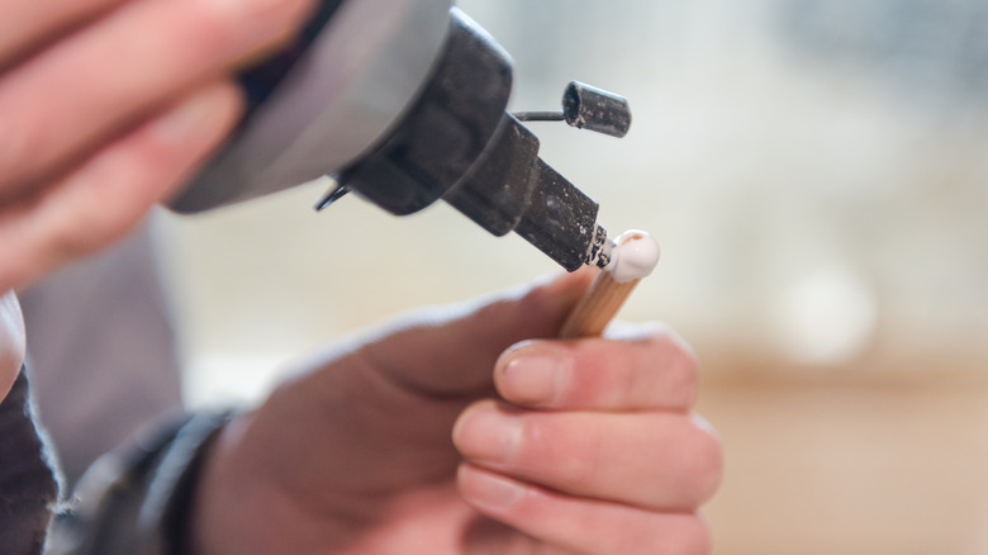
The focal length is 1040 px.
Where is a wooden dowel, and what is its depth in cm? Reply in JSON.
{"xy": [612, 287], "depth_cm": 18.8}
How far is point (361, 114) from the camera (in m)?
0.133
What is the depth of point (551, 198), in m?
0.158
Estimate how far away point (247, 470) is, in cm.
25.5
